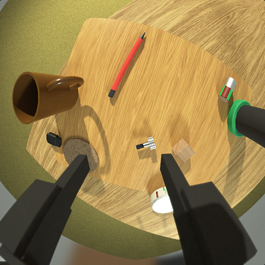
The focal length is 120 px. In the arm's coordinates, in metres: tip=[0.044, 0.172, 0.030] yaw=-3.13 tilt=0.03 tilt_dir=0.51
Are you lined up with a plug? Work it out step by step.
Plug: at (53, 140)
Where the gripper would land: (131, 124)
Gap right in the picture ≈ -0.175 m
Gap up in the picture ≈ -0.026 m
Picture right, in the arm's axes = (cos(yaw), sin(yaw)) = (cos(-3.13), sin(-3.13)) = (-1.000, -0.012)
Picture up, in the arm's axes = (-sin(yaw), cos(yaw)) = (0.012, -1.000)
Move = gap right · picture right + gap up · picture up = -0.175 · (-1.000, -0.012) + (-0.026) · (0.012, -1.000) = (0.175, 0.028) m
New position = tip + move = (0.044, 0.172) + (0.175, 0.028) = (0.219, 0.200) m
Distance to move = √(0.175² + 0.028²) = 0.177 m
Lined up (within 0.02 m)? 0.177 ≥ 0.02, so no
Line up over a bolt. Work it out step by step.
Bolt: at (147, 144)
Where the gripper would land: (131, 124)
Gap right in the picture ≈ 0.030 m
Gap up in the picture ≈ -0.034 m
Picture right, in the arm's axes = (cos(yaw), sin(yaw)) = (cos(-3.13), sin(-3.13)) = (-1.000, -0.012)
Picture up, in the arm's axes = (-sin(yaw), cos(yaw)) = (0.012, -1.000)
Move = gap right · picture right + gap up · picture up = 0.030 · (-1.000, -0.012) + (-0.034) · (0.012, -1.000) = (-0.030, 0.034) m
New position = tip + move = (0.044, 0.172) + (-0.030, 0.034) = (0.014, 0.206) m
Distance to move = √((-0.030)² + 0.034²) = 0.045 m
Lined up to begin with (within 0.02 m)? 0.045 ≥ 0.02, so no
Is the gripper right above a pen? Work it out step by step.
Pen: at (125, 66)
Where the gripper would land: (131, 124)
Gap right in the picture ≈ -0.006 m
Gap up in the picture ≈ 0.107 m
Picture right, in the arm's axes = (cos(yaw), sin(yaw)) = (cos(-3.13), sin(-3.13)) = (-1.000, -0.012)
Picture up, in the arm's axes = (-sin(yaw), cos(yaw)) = (0.012, -1.000)
Move = gap right · picture right + gap up · picture up = -0.006 · (-1.000, -0.012) + 0.107 · (0.012, -1.000) = (0.007, -0.107) m
New position = tip + move = (0.044, 0.172) + (0.007, -0.107) = (0.051, 0.065) m
Distance to move = √(0.007² + (-0.107)²) = 0.107 m
Lined up (within 0.02 m)? 0.107 ≥ 0.02, so no
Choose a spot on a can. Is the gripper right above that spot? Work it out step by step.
Can: at (161, 201)
Where the gripper would land: (131, 124)
Gap right in the picture ≈ 0.067 m
Gap up in the picture ≈ -0.180 m
Picture right, in the arm's axes = (cos(yaw), sin(yaw)) = (cos(-3.13), sin(-3.13)) = (-1.000, -0.012)
Picture up, in the arm's axes = (-sin(yaw), cos(yaw)) = (0.012, -1.000)
Move = gap right · picture right + gap up · picture up = 0.067 · (-1.000, -0.012) + (-0.180) · (0.012, -1.000) = (-0.069, 0.179) m
New position = tip + move = (0.044, 0.172) + (-0.069, 0.179) = (-0.025, 0.351) m
Distance to move = √((-0.069)² + 0.179²) = 0.192 m
Lined up (within 0.02 m)? 0.192 ≥ 0.02, so no
